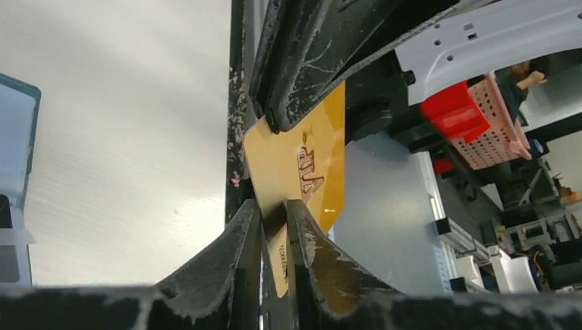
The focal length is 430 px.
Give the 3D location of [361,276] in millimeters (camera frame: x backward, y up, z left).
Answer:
(-80, -20, -13)

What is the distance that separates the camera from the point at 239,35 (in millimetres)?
498

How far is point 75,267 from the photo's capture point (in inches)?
9.78

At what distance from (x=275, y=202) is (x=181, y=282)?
0.204 ft

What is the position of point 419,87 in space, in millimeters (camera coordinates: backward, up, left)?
(-392, 70, -116)

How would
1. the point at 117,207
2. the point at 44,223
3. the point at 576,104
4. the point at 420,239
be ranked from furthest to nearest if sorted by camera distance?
the point at 576,104, the point at 420,239, the point at 117,207, the point at 44,223

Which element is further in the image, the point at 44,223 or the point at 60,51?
the point at 60,51

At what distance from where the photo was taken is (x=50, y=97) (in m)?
0.27

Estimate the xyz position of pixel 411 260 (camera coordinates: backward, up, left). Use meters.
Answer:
(-0.673, -0.146, -0.184)

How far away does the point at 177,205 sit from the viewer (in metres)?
0.33

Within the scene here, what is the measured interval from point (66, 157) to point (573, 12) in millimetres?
404

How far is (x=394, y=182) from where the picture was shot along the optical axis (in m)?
0.73

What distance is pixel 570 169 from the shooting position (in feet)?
14.44

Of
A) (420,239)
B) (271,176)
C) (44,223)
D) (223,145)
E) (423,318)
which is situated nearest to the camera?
(423,318)

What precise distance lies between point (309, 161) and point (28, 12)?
243 mm

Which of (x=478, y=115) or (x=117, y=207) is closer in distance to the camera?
(x=117, y=207)

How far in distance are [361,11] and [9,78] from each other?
0.737ft

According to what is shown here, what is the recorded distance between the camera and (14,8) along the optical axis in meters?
0.27

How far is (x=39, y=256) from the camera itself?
0.769ft

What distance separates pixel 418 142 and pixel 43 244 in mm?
714

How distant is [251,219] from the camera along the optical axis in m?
0.12

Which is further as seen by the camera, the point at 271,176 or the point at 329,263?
the point at 271,176

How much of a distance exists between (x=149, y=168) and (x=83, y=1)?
0.14 m
